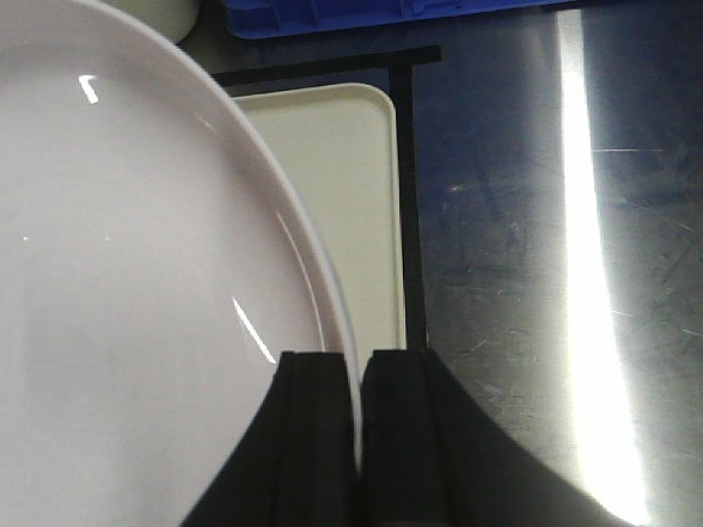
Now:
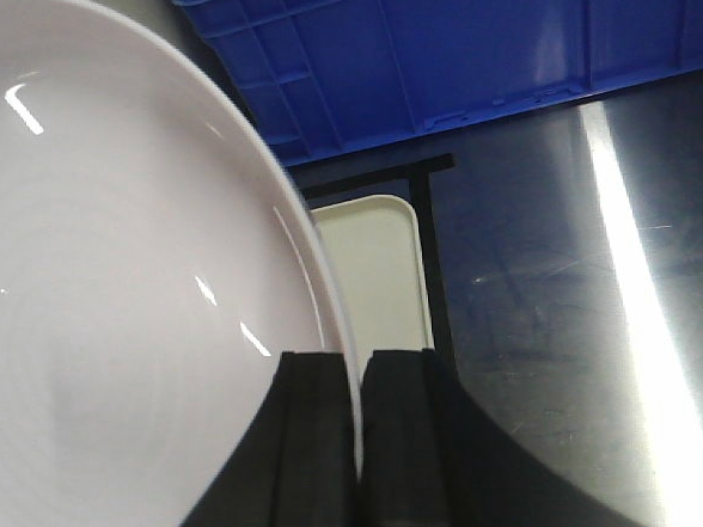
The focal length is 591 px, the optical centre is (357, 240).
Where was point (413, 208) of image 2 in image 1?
[392, 102]
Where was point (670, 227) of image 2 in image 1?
[662, 151]
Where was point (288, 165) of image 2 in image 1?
[254, 38]
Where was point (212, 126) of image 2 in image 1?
moved
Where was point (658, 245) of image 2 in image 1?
[648, 170]
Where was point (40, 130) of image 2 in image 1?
out of view
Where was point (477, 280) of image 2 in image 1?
[454, 188]
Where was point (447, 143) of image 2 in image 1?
[436, 34]
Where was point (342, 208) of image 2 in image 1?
[313, 94]
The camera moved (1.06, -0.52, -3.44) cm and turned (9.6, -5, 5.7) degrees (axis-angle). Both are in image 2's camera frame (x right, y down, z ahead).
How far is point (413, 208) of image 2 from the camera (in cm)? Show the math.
Match in image 1: (392, 102)
Lens distortion: small
Corrected for the turn = (392, 102) rotated by (-9.6, 5, -5.7) degrees = (434, 197)
Disparity in x = 434 - 413 = 21 px
Pixels from centre = 434 - 357 = 77 px
Depth = (focal length * move right - pixels from centre * move ahead) / disparity = (591 * 1.06 - 77 * (-3.44)) / 21 = (626.46 - (-264.88)) / 21 = 891.34 / 21 = 42.4 cm
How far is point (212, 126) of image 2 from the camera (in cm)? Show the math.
Match in image 1: it moved, so can't triangulate
Depth: about 14.3 cm
